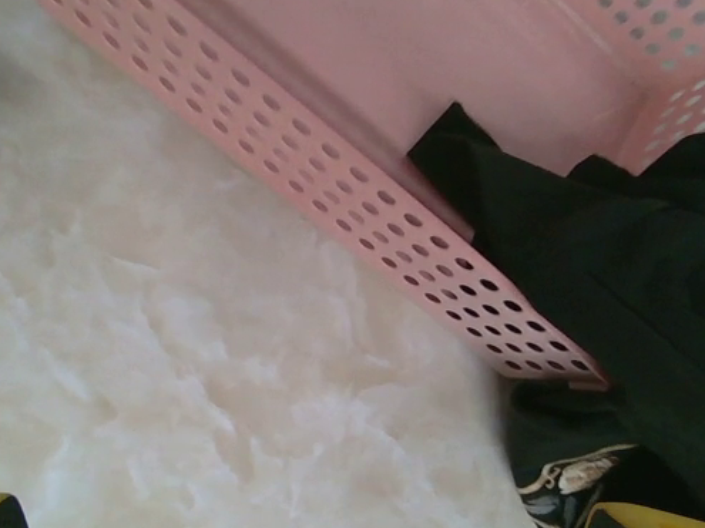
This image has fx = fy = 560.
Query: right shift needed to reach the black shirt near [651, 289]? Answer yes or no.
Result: Yes
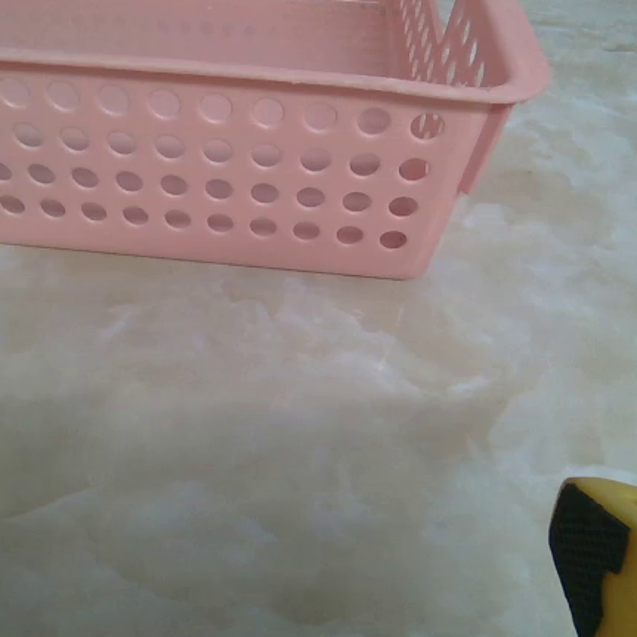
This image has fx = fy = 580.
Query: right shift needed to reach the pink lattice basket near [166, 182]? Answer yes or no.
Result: No
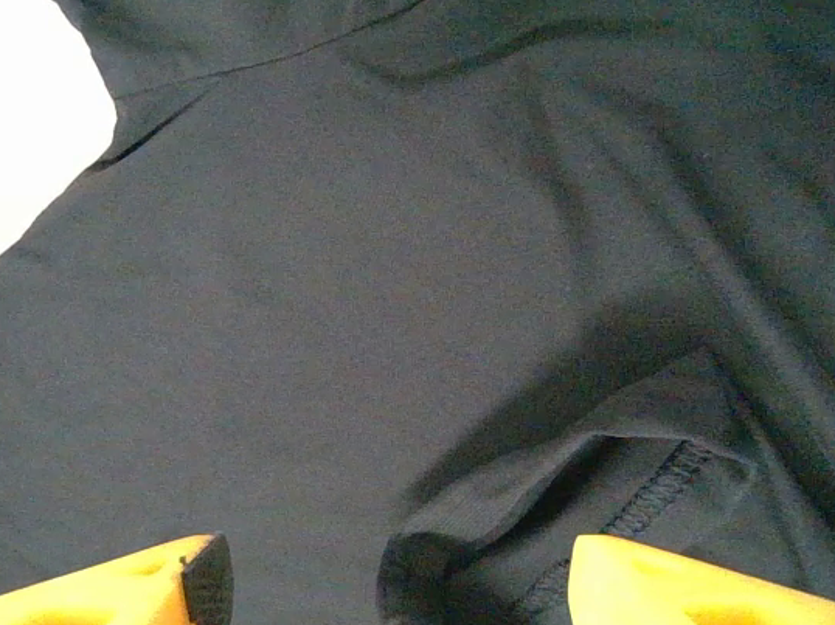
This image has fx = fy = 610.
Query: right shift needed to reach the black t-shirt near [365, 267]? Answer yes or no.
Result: No
